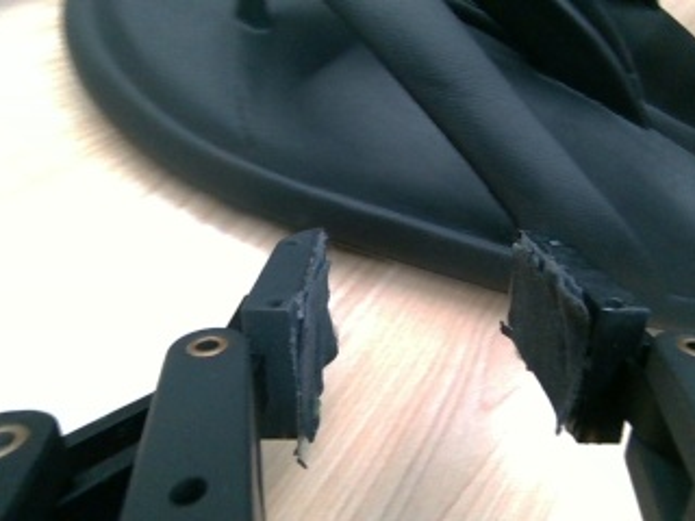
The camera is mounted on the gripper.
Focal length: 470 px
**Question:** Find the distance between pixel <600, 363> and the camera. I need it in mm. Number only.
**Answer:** 74

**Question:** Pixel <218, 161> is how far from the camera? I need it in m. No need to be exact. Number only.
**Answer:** 0.15

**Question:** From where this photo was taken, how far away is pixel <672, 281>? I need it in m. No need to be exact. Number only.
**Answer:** 0.16

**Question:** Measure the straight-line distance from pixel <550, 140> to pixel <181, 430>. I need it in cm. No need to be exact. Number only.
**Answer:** 13

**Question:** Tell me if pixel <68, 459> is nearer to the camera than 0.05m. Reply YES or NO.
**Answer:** NO

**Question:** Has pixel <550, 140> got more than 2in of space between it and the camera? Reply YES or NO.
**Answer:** YES

